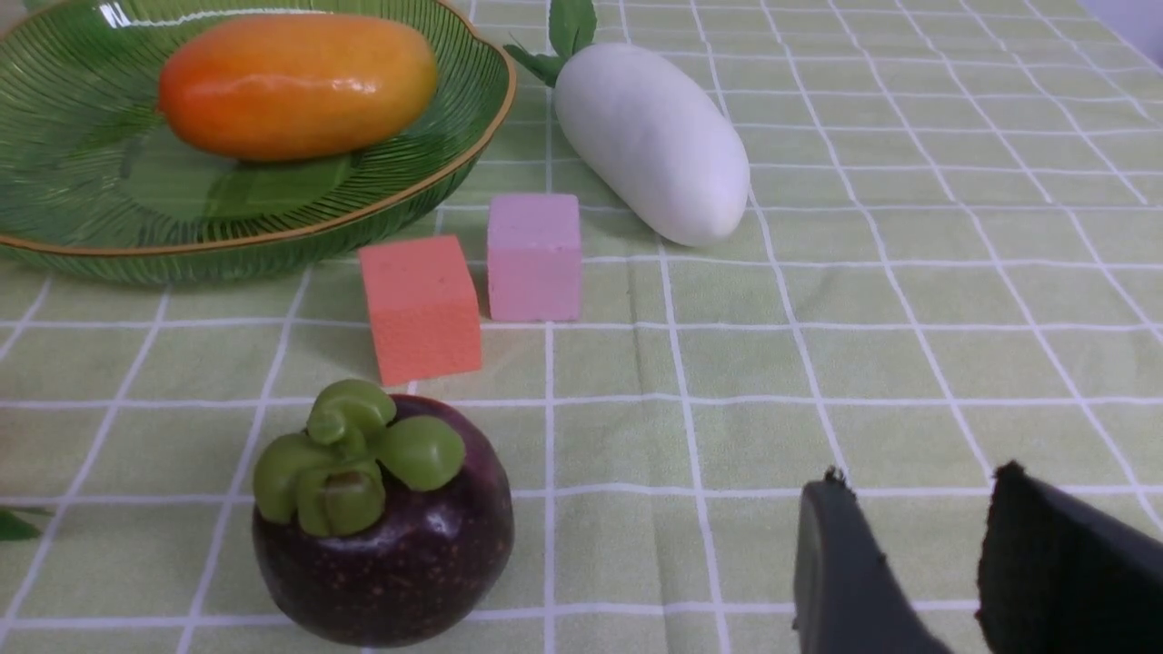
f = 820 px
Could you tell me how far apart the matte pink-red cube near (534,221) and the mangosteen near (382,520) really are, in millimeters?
142 millimeters.

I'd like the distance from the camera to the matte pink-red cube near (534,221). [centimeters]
30.0 centimeters.

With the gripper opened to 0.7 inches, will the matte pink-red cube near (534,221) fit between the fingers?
No.

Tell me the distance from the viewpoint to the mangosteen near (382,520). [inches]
7.4 inches.

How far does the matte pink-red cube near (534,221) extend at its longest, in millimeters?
48 millimeters.

